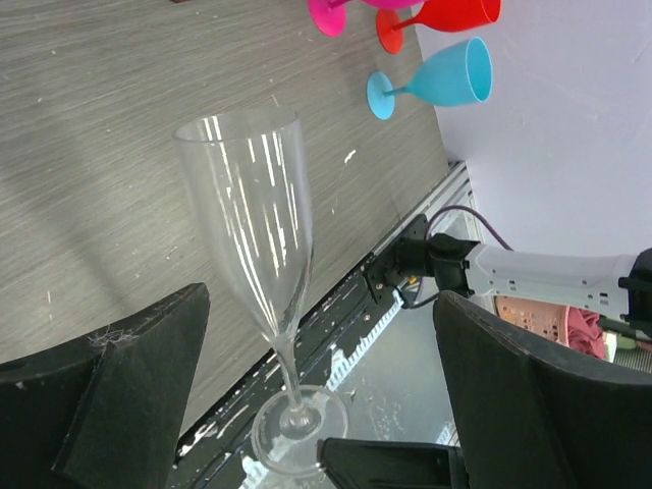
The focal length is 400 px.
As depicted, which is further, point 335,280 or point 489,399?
point 335,280

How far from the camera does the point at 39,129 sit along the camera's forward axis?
0.324 meters

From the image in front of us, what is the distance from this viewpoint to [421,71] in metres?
0.570

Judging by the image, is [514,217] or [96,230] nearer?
[96,230]

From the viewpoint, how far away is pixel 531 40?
0.672 metres

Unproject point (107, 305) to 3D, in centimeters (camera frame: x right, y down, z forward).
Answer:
(-20.3, 5.5, 36.8)

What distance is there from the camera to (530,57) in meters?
0.687

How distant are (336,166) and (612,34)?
1.551 ft

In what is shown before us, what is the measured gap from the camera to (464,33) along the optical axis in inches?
28.75

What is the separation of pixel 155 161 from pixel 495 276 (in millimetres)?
445

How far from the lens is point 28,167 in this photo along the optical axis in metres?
0.320

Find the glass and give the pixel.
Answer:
(255, 224)

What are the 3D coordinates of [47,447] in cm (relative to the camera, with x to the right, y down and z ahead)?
(-4.6, 3.3, 6.5)

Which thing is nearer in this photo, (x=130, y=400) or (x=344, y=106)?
(x=130, y=400)

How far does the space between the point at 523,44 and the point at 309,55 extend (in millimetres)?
402

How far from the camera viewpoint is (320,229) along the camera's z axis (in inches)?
22.16

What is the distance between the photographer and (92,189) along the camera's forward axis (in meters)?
0.354

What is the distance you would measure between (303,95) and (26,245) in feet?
1.176
